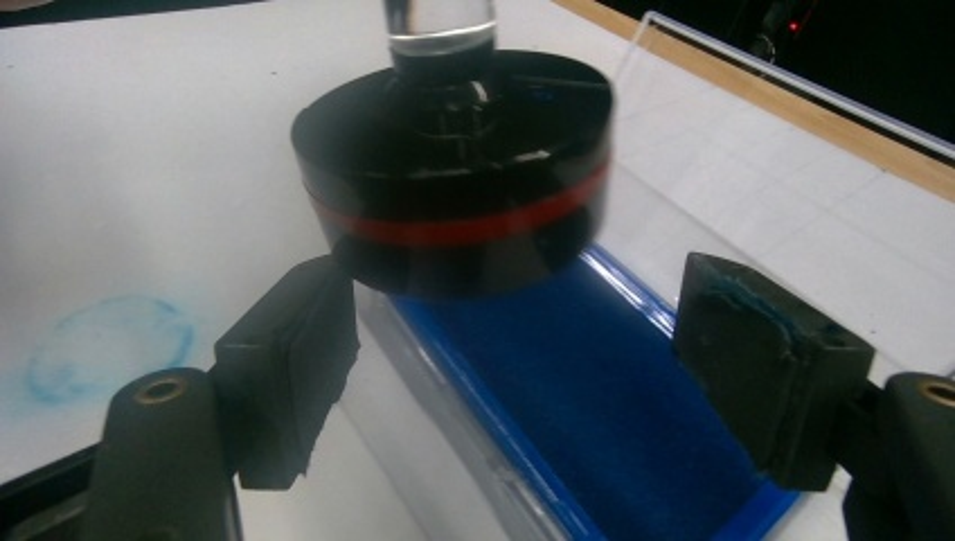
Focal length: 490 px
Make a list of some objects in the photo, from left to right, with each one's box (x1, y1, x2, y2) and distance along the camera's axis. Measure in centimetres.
- blue ink pad: [27, 295, 194, 403], 16.5 cm
- blue ink pad: [394, 248, 795, 541], 15.6 cm

